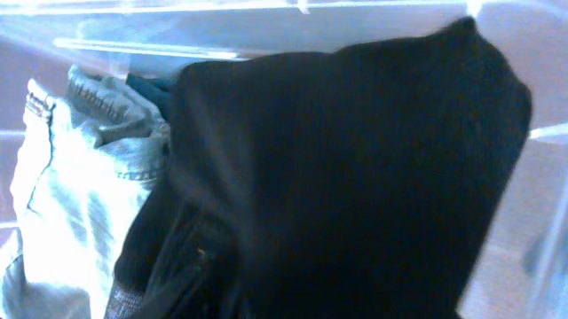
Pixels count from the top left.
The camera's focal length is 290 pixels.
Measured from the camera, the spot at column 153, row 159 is 15.9 cm away.
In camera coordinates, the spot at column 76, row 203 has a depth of 20.5 cm.
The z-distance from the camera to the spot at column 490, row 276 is 17.2 cm.
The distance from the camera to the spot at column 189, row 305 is 6.6 cm.
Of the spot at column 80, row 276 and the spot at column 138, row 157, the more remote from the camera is the spot at column 80, row 276.
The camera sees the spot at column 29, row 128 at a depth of 21.7 cm.
